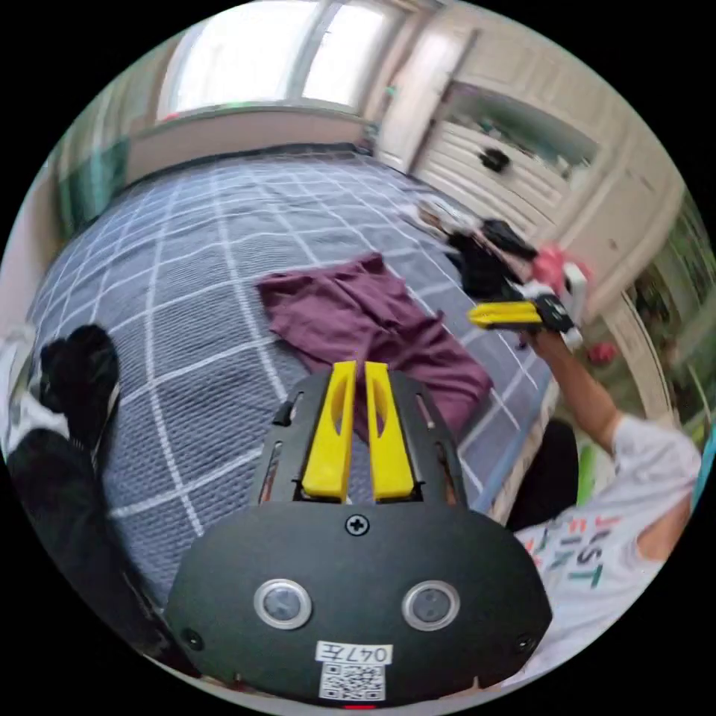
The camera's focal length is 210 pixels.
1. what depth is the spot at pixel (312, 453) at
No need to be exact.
approx. 7 cm
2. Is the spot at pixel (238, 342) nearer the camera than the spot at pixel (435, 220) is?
yes
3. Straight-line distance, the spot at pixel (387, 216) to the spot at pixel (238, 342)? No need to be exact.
approx. 71 cm
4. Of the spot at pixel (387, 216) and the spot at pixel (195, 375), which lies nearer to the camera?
the spot at pixel (195, 375)
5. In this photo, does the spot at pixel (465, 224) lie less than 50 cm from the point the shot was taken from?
no
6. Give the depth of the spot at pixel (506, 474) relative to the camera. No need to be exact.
approx. 31 cm
